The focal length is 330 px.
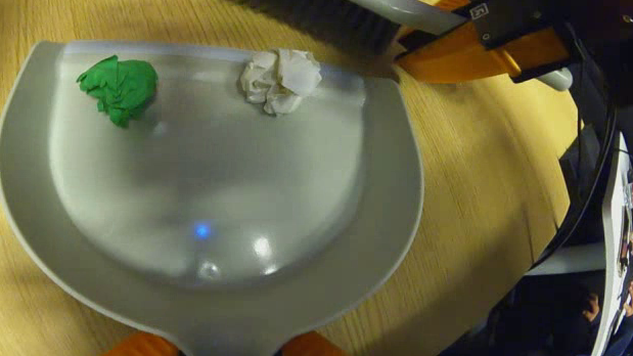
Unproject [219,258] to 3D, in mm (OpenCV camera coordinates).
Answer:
(-42, 41, 138)

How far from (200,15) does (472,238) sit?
0.893 feet

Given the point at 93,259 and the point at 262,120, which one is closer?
the point at 93,259

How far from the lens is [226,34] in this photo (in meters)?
0.18

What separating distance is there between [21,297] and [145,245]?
7.7cm

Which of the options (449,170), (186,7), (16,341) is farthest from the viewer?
(449,170)

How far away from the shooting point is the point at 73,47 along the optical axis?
0.391ft

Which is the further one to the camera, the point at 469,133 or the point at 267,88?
the point at 469,133

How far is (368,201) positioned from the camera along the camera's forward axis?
171mm

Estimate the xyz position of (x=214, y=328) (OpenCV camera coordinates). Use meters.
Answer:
(-0.033, 0.062, 0.101)

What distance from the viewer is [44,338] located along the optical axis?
100 millimetres

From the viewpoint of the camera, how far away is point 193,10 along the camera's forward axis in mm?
178

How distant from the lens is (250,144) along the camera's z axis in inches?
6.25

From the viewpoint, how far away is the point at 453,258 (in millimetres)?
228

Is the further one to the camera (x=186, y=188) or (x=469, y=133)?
(x=469, y=133)

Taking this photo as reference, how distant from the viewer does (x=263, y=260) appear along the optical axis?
147 mm

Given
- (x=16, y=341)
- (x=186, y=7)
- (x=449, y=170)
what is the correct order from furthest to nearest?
(x=449, y=170)
(x=186, y=7)
(x=16, y=341)

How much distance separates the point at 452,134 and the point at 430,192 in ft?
0.22

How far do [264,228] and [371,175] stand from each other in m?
0.07

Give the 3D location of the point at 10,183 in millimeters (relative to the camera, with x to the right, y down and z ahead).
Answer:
(-109, 2, 80)

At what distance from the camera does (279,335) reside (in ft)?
0.34

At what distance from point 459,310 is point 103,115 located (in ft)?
0.93

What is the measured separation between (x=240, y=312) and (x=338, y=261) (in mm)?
53
